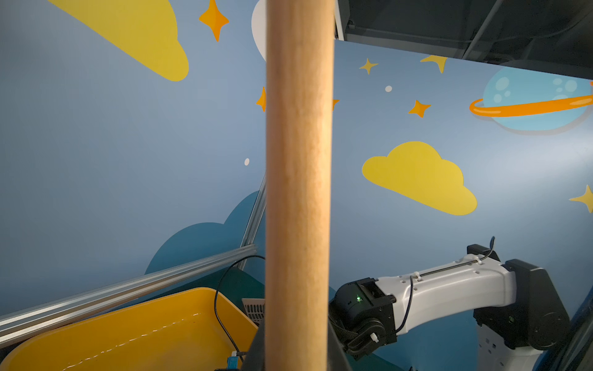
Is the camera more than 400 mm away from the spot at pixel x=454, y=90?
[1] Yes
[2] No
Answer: 1
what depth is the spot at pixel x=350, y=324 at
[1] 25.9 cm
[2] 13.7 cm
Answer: 1
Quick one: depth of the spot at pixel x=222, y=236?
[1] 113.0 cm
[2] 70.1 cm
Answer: 2
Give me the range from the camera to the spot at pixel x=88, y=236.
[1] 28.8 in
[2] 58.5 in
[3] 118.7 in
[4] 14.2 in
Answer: 4
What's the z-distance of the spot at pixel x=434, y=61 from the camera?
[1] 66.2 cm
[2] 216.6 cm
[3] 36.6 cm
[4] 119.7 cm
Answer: 1
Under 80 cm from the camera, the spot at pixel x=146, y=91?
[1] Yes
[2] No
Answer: 1
